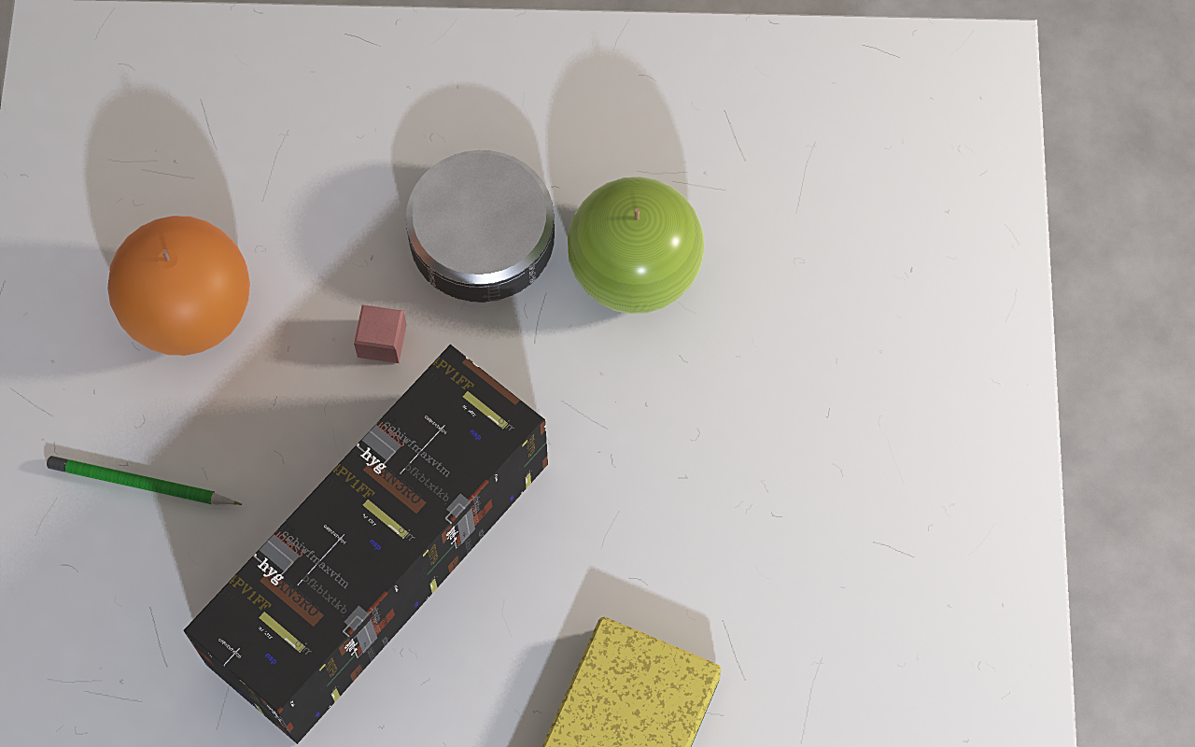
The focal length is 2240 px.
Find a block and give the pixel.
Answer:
[380,333]

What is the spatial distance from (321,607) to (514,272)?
0.233 metres

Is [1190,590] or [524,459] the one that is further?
[1190,590]

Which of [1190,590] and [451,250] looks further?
[1190,590]

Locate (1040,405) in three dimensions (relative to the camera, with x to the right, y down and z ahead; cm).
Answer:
(25.3, 1.8, 127.8)

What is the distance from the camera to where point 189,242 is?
1.237 metres

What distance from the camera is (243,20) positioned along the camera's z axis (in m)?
1.370

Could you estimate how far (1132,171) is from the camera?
7.079 ft

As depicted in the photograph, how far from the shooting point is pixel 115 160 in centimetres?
133.5

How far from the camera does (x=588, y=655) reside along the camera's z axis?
3.937 feet

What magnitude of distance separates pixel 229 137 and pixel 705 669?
433 mm

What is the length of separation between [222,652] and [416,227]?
0.908 feet

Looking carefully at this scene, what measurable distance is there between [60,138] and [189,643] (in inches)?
12.79

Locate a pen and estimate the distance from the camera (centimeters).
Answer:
(137, 481), 125.3 centimeters

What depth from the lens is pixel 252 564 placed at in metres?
1.166

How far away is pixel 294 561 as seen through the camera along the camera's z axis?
1166 millimetres

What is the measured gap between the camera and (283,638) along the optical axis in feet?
3.777

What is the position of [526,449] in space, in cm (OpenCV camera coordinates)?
(-3.8, 4.1, 120.3)

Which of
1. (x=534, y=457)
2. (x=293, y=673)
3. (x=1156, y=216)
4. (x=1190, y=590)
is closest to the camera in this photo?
(x=293, y=673)
